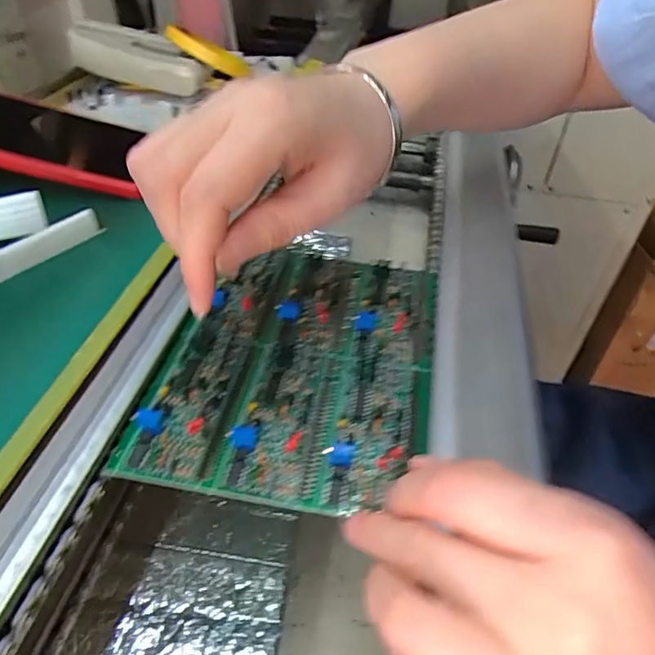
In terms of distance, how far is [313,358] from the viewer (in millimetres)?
262

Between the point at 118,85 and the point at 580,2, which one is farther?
the point at 118,85

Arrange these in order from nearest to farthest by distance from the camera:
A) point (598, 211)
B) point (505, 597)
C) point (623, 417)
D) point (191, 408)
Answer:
point (505, 597) < point (191, 408) < point (623, 417) < point (598, 211)

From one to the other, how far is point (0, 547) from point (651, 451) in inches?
15.53

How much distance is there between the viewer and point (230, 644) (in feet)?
0.830

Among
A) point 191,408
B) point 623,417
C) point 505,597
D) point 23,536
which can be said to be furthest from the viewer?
point 623,417

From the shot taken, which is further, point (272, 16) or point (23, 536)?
point (272, 16)

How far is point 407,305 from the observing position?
0.297m

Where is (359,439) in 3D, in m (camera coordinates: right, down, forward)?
(0.014, 0.048, 0.226)

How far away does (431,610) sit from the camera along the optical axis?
0.134m

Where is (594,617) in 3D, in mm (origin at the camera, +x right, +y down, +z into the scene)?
(61, 66, 121)

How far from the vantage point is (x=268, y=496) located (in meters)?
0.207

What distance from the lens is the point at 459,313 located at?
0.919 feet

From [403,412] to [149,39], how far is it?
15.64 inches

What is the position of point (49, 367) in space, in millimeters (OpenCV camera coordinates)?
(-154, 22, 294)

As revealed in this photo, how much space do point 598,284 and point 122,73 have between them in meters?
0.878

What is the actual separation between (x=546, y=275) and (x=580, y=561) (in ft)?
3.038

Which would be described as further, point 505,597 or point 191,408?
point 191,408

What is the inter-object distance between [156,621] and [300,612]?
7.1 cm

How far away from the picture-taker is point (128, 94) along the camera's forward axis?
1.495ft

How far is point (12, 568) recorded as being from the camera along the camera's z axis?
0.176 m

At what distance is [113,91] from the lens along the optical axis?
454 millimetres

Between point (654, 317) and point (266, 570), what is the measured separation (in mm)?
1063
